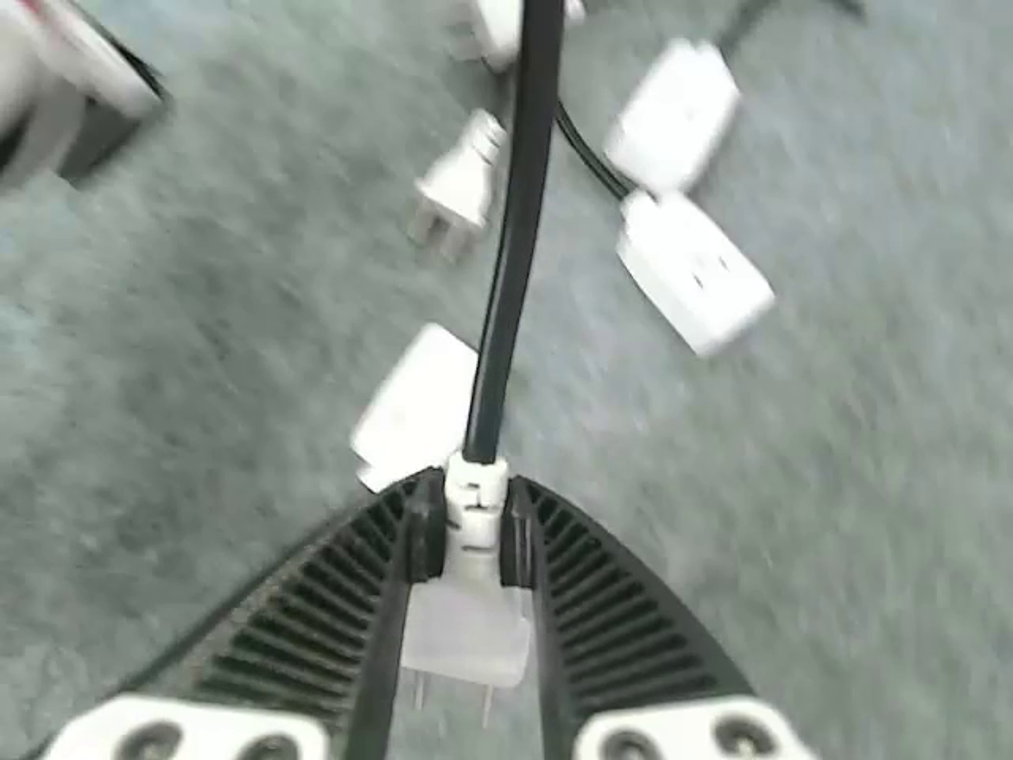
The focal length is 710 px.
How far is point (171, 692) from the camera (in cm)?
7.7
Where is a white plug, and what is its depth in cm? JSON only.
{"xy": [684, 262], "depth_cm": 24.9}
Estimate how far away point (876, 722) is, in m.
0.26
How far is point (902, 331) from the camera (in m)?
0.28
